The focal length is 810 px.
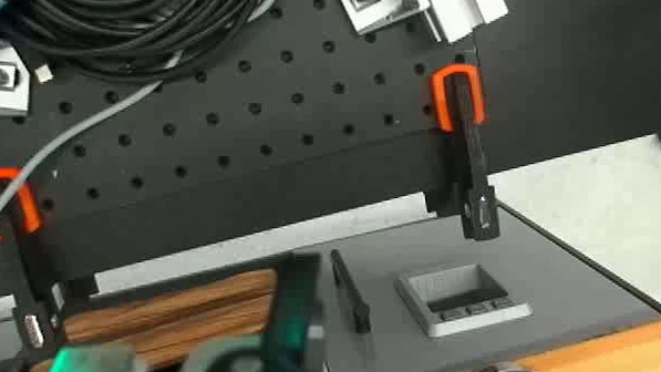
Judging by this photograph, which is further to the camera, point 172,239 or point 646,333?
point 646,333

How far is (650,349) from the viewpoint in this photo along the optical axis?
0.734m

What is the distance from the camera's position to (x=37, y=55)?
1.697ft

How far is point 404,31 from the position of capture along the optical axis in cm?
54.7

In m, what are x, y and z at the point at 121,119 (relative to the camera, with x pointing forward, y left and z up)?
(0.539, 0.133, 0.043)

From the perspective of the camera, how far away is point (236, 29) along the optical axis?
51.5 centimetres

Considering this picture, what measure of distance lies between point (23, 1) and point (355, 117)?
21.2 centimetres

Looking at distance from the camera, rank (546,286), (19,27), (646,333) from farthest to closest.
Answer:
(546,286) > (646,333) > (19,27)

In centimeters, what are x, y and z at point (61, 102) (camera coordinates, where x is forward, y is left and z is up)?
(53.3, 16.7, 5.2)

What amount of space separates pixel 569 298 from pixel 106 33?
23.03 inches

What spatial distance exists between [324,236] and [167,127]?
800 millimetres

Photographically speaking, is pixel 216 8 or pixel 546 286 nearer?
pixel 216 8

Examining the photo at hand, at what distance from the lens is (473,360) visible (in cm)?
76.5

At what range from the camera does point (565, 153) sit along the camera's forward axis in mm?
583

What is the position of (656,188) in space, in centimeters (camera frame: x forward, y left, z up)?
(142.1, -59.0, -0.5)

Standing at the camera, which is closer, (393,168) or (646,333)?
(393,168)

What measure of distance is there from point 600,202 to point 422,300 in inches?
23.96

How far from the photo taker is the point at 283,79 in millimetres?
544

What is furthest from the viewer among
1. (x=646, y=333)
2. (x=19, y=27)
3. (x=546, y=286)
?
(x=546, y=286)

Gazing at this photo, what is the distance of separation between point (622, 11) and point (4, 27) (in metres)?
0.403

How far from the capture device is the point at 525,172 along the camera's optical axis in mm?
1395

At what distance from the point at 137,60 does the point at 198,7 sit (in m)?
0.051

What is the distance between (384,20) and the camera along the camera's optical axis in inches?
21.02
